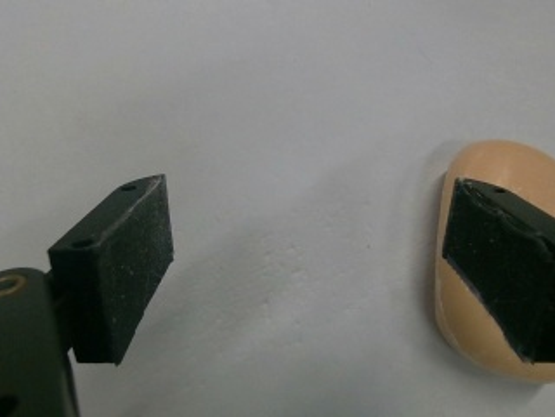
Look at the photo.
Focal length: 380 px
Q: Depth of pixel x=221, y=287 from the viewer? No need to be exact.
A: 13 cm
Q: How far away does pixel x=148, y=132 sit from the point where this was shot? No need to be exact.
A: 15 cm
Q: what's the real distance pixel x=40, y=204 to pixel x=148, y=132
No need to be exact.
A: 5 cm
